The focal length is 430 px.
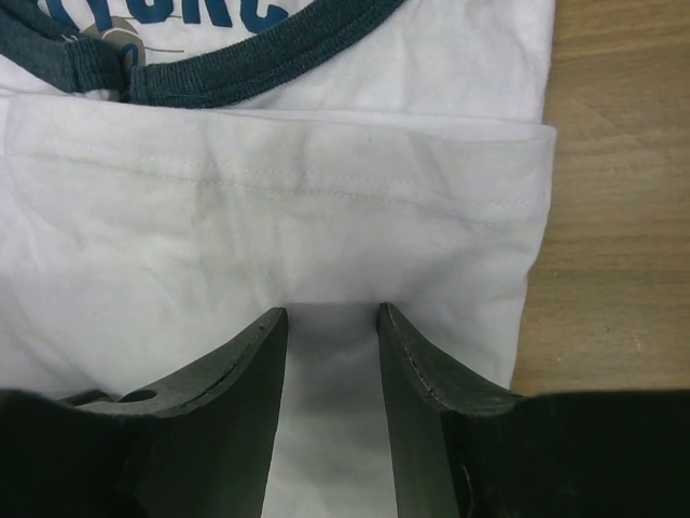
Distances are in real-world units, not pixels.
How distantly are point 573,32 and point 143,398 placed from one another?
141mm

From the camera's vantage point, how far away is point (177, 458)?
0.056 m

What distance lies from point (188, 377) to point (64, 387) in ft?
0.429

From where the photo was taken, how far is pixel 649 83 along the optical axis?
118 millimetres

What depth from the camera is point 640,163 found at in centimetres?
12.2

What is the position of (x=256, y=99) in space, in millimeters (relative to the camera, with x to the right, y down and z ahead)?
(-31, -56, 146)

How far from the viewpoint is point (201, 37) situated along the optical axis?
147 mm

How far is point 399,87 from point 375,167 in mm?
26

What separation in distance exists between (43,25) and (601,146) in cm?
19.9

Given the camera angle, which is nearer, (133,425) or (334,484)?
(133,425)

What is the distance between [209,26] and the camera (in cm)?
14.6

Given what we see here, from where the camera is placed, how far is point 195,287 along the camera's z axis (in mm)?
157

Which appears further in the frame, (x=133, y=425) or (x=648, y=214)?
(x=648, y=214)

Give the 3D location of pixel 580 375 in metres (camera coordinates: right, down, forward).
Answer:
(0.076, 0.037, 0.137)

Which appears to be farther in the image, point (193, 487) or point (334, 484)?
point (334, 484)

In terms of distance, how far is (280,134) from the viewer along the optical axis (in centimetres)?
14.0

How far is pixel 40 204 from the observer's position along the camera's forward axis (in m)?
0.165
